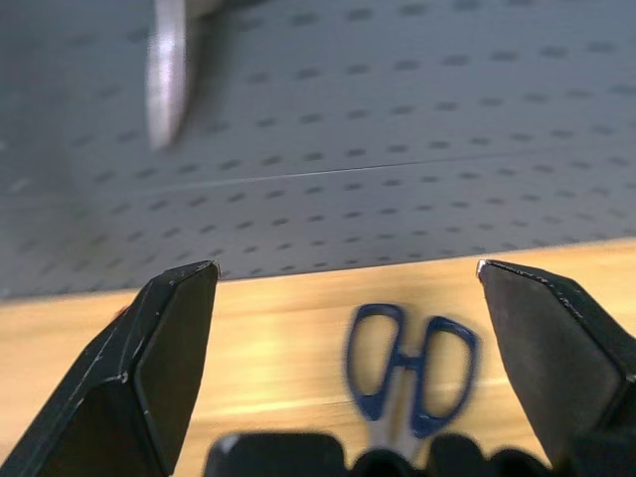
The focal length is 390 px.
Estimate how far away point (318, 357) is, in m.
0.253
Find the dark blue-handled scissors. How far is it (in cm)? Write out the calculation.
Pixel: (376, 406)
Edges: (346, 369), (466, 398)
Span in pixels = sqrt((466 - 346)^2 + (398 - 369)^2) = 123 px
Real span: about 7.2 cm
Distance from the camera = focal length * real span / span in pixels = 390 * 7.2 / 123 = 22.8 cm
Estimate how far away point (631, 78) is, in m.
0.203
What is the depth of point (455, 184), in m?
0.248
